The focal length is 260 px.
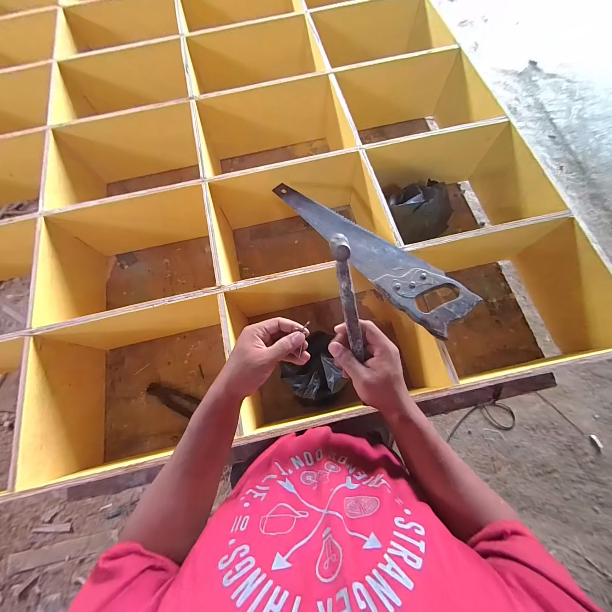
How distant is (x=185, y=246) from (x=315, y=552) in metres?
0.810

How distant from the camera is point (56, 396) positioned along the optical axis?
22.82 inches

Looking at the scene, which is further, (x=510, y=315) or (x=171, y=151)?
(x=171, y=151)

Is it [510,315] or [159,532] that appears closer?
[159,532]

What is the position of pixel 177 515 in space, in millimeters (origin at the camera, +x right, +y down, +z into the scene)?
(-166, 270, 340)

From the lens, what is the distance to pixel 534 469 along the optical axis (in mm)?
1342

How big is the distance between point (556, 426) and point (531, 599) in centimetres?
171.1

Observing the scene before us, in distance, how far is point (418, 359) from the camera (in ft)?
1.967

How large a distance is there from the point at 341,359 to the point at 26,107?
1.585 metres

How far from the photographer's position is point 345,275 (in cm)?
33.8

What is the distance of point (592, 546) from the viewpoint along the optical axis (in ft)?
4.063

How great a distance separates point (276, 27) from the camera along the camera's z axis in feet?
3.271

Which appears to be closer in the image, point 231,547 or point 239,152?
point 231,547

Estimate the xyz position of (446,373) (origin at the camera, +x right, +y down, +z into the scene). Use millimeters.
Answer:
(259, 124, 485)

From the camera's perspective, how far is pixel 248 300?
0.616 m

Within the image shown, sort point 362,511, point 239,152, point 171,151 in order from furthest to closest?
point 171,151
point 239,152
point 362,511

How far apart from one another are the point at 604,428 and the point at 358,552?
1.969m

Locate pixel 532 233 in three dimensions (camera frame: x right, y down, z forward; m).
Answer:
(0.570, -0.181, 0.662)

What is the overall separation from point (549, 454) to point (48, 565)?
2590 mm

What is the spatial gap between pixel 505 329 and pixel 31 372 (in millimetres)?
1116

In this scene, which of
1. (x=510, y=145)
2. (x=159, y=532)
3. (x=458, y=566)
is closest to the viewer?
(x=458, y=566)

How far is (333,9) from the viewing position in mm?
923

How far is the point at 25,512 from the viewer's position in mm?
1370
